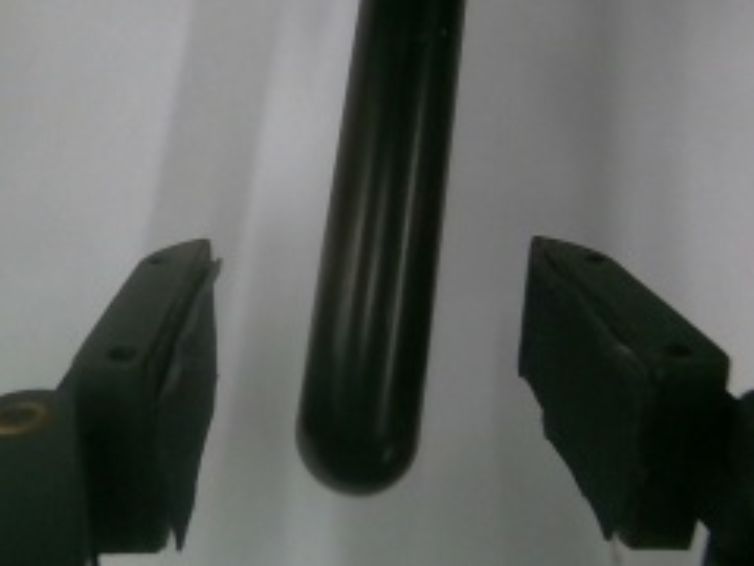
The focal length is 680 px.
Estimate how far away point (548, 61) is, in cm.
16.5
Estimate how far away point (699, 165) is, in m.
0.163
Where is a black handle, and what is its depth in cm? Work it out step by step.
Location: (356, 429)
Endpoints: (331, 209), (440, 223)
Size in the image = √((440 - 331)² + (223 - 209)²) = 110 px
True size ≈ 1.5 cm
Distance = focal length × true size / size in the image = 680 × 1.5 / 110 = 9.3 cm
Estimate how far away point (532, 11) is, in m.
0.167
